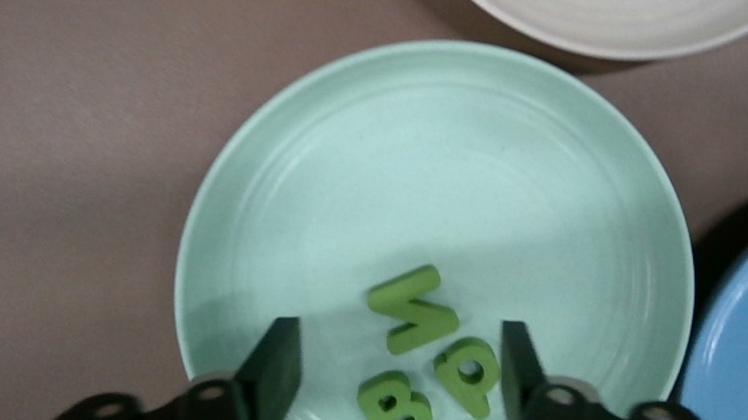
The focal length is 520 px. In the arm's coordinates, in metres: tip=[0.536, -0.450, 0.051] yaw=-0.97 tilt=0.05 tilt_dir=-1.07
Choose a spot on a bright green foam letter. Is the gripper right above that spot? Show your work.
Bright green foam letter: pixel (469, 367)
Where the gripper would land: (401, 304)
Offset right in the image ≈ 0.028 m
Offset up in the image ≈ -0.030 m
Image right, in the arm's axes = (cos(yaw), sin(yaw)) = (cos(-0.97), sin(-0.97)) = (0.565, -0.825)
Image up, in the arm's axes = (-sin(yaw), cos(yaw)) = (0.825, 0.565)
Move = offset right × image right + offset up × image up = 0.028 × (0.565, -0.825) + (-0.030) × (0.825, 0.565) = (-0.009, -0.040) m
Goal = tip + move = (0.536, -0.450) + (-0.009, -0.040) = (0.527, -0.490) m
Length of the move = √((-0.009)² + (-0.040)²) = 0.041 m
Lined up (within 0.02 m)? 0.041 ≥ 0.02, so no
